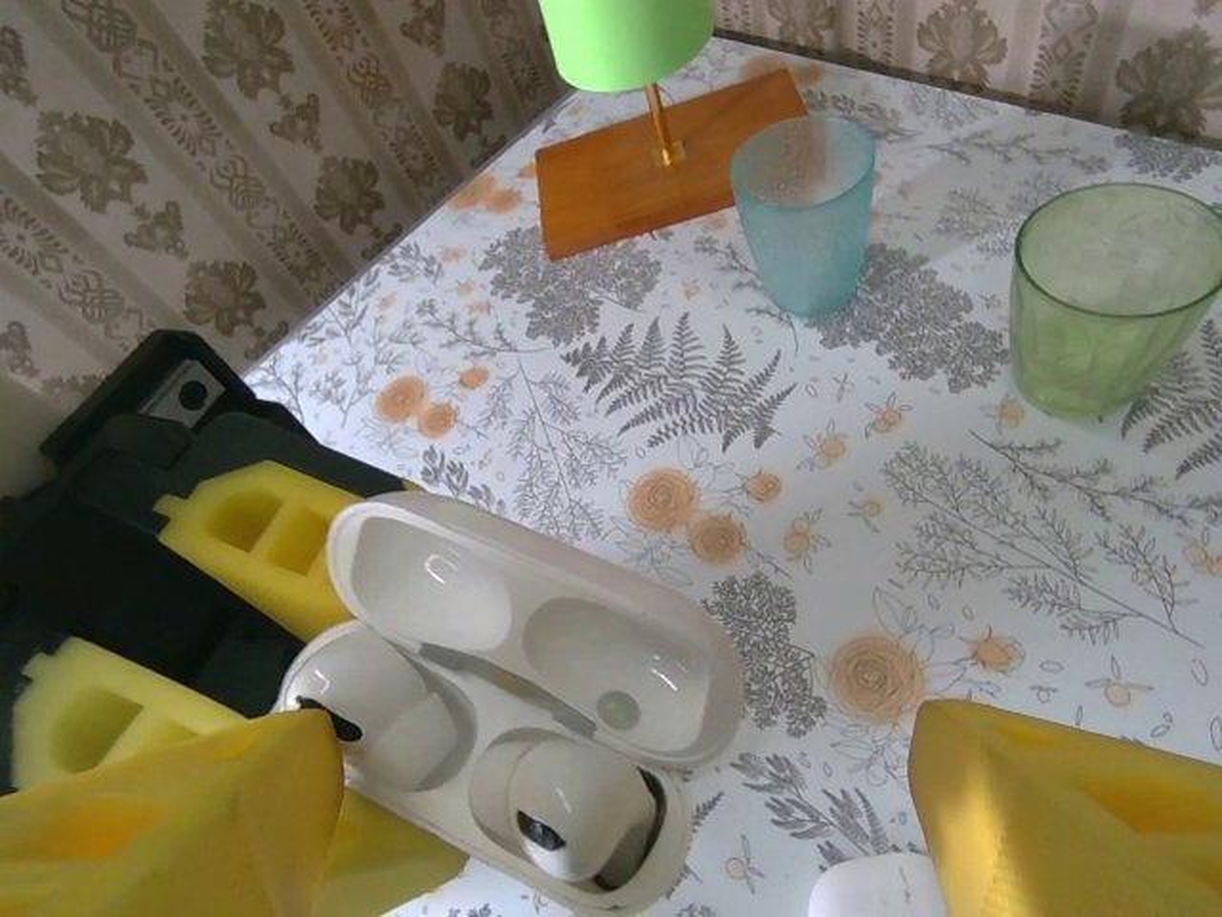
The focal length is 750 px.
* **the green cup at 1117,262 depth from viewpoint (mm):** 356
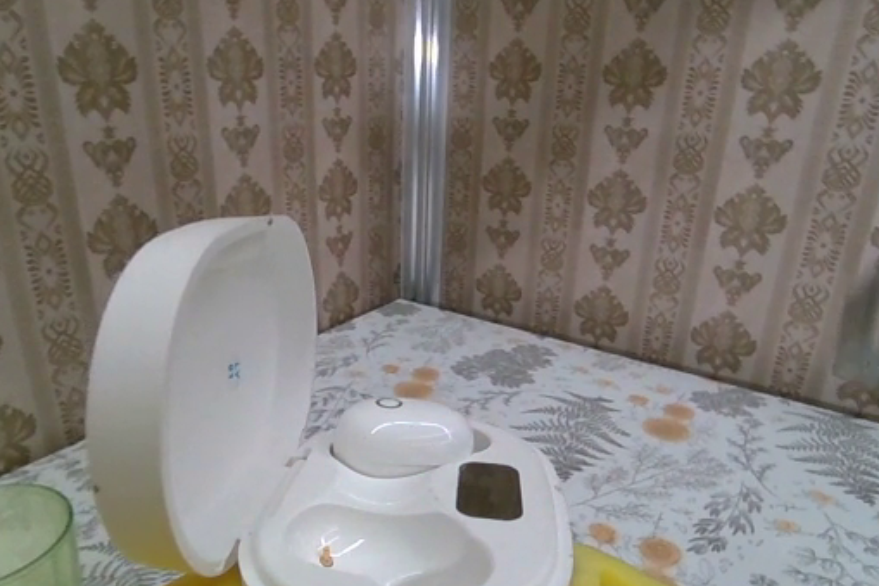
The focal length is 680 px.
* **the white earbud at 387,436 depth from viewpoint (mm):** 94
